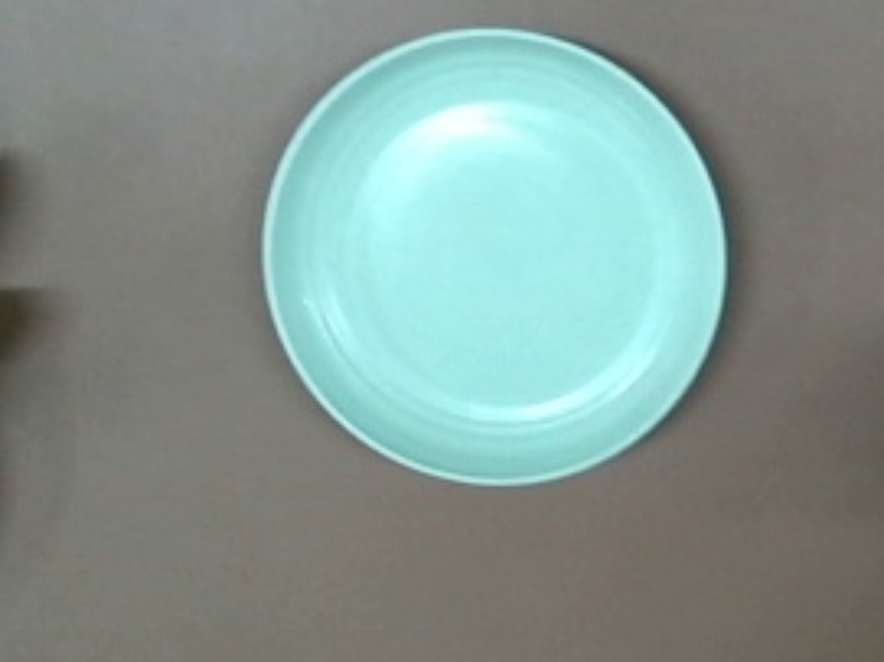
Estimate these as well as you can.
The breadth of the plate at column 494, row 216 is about 0.20 m.
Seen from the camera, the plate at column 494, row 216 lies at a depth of 0.56 m.
